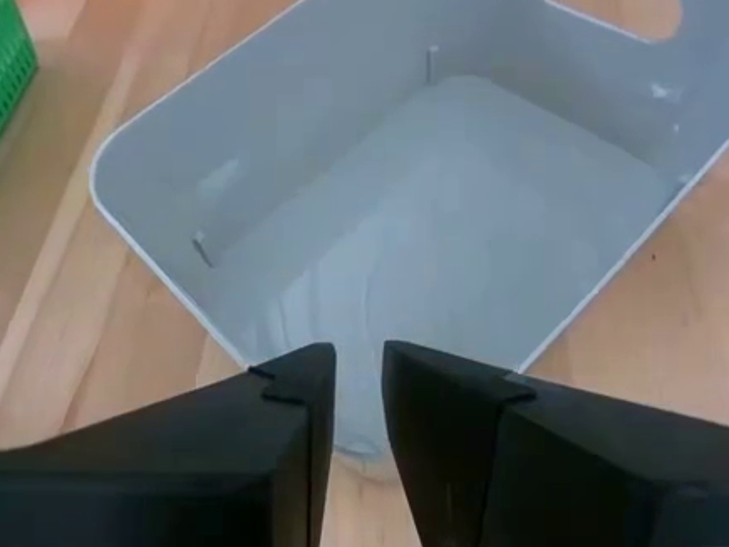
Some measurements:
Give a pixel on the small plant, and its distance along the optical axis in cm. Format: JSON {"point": null, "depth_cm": null}
